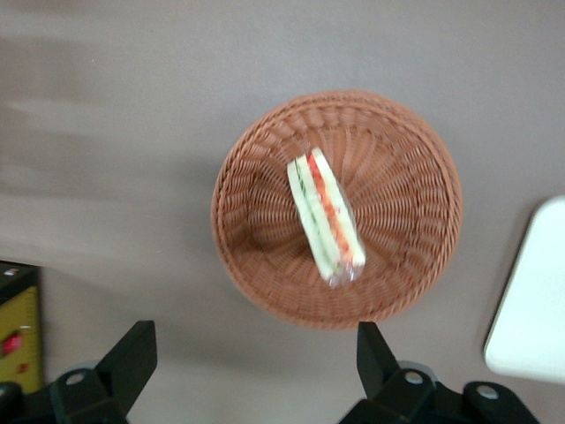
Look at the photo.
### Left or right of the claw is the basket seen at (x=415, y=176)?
right

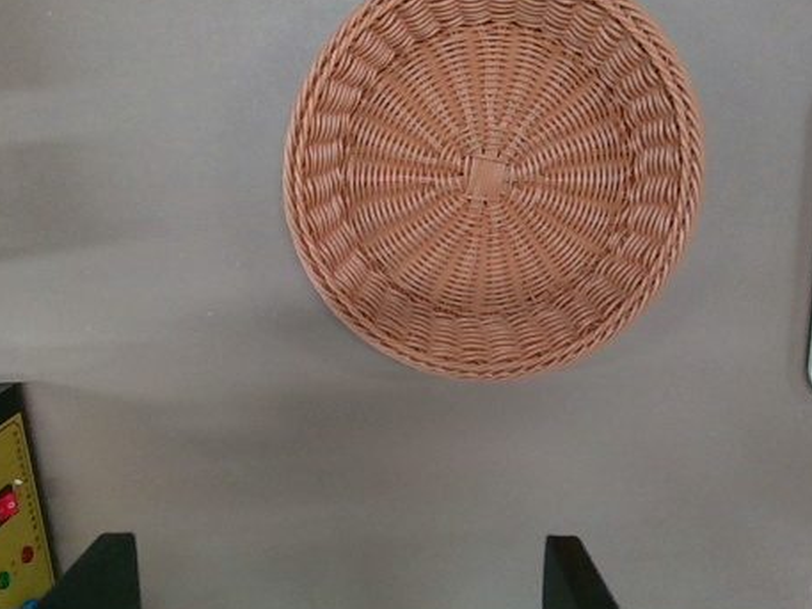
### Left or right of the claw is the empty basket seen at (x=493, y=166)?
right

